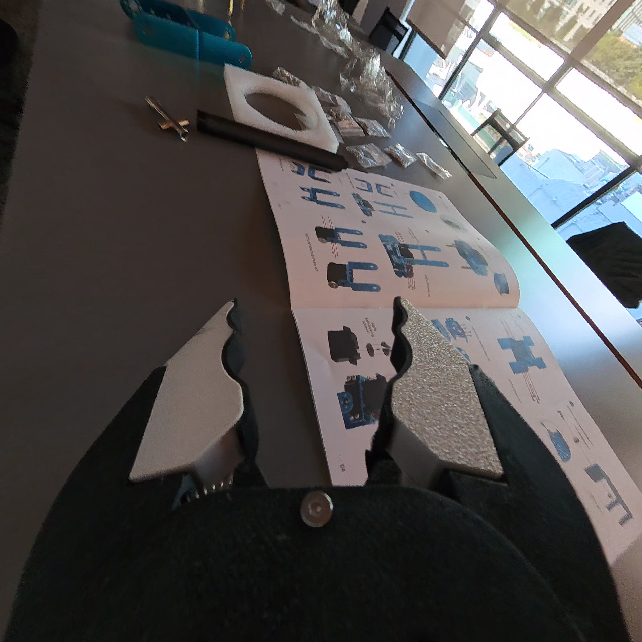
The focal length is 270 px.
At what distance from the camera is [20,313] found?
0.13 meters

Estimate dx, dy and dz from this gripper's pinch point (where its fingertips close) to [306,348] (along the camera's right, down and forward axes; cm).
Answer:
(-0.8, 3.2, 2.8)

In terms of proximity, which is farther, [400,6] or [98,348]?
[400,6]

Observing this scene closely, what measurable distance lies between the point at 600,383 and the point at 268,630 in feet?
1.39

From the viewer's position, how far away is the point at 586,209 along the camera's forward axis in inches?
104.80

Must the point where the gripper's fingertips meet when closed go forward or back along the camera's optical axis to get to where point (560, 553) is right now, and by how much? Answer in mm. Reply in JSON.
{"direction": "back", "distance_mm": 105}

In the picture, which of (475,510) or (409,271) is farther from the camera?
(409,271)

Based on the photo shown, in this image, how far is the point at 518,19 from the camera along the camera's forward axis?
294.6 cm

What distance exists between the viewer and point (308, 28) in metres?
0.56

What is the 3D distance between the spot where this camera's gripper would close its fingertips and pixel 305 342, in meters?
0.04

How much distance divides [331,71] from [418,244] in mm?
438

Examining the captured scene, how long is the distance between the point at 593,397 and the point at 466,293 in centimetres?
17.8

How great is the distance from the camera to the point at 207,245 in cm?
19.3

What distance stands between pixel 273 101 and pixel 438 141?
0.35m

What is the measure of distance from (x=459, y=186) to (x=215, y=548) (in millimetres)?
543

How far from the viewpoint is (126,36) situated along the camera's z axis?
0.944ft

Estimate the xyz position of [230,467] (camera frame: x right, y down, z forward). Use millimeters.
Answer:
(-24, 38, 70)

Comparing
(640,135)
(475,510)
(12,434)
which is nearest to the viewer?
(475,510)

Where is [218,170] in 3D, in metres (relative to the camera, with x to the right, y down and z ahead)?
(-0.091, -0.133, 0.239)

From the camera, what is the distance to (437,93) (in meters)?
3.85

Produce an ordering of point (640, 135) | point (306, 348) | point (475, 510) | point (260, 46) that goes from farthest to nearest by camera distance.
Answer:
point (640, 135) → point (260, 46) → point (306, 348) → point (475, 510)

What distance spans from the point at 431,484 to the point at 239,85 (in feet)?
1.33

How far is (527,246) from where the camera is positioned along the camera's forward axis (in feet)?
1.42

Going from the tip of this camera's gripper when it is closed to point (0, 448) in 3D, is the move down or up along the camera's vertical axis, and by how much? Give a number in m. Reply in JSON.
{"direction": "down", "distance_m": 0.063}

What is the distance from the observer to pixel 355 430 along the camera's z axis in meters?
0.17

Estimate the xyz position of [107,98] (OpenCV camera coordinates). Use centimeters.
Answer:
(-18.1, -18.9, 22.9)

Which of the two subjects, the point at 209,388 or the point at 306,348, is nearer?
the point at 209,388
